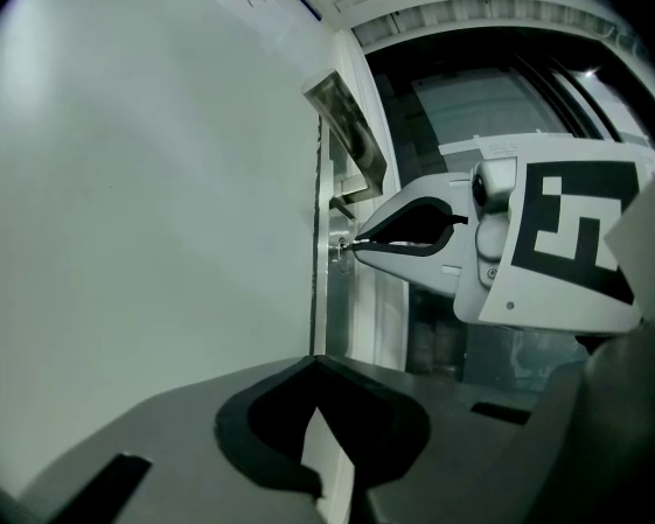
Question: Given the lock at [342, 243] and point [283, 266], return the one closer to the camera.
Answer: point [283, 266]

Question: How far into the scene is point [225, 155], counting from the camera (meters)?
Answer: around 0.094 m

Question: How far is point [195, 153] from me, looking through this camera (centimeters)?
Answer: around 7.7 cm

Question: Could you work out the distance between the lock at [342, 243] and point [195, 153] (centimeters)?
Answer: around 15.0 cm

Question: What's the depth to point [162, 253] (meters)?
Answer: around 0.064 m

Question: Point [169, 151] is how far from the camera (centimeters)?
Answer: around 6.4 cm

